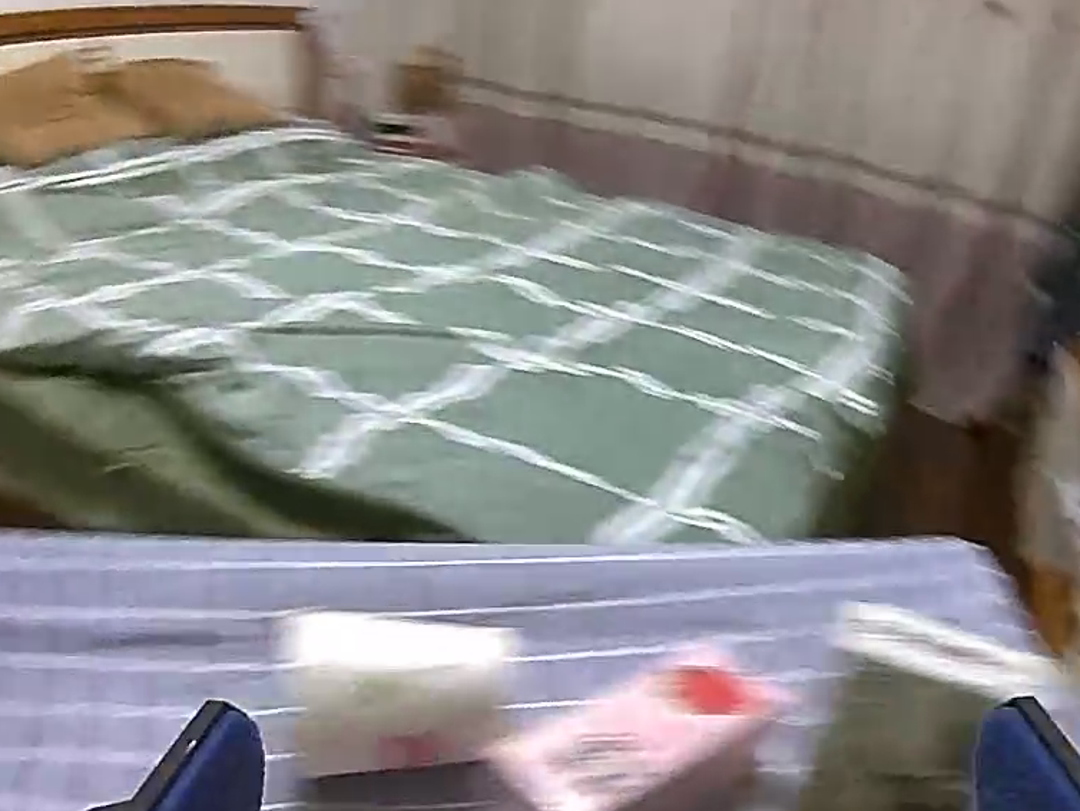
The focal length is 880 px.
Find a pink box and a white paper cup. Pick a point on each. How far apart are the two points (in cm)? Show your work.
Pink box: pixel (575, 777), depth ≈ 31.4 cm
White paper cup: pixel (387, 702), depth ≈ 32.0 cm
Offset across the image ≈ 7.6 cm
Depth offset = 32.0 − 31.4 = 0.6 cm
Total distance = √(offset across the image² + depth offset²) = √(7.6² + 0.6²) = 7.6 cm
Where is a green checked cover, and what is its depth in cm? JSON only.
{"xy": [387, 330], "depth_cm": 125.3}
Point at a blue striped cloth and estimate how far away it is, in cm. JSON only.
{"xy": [70, 677], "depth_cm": 34.4}
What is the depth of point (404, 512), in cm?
85.8
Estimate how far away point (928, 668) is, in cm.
27.7
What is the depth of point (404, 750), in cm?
32.5
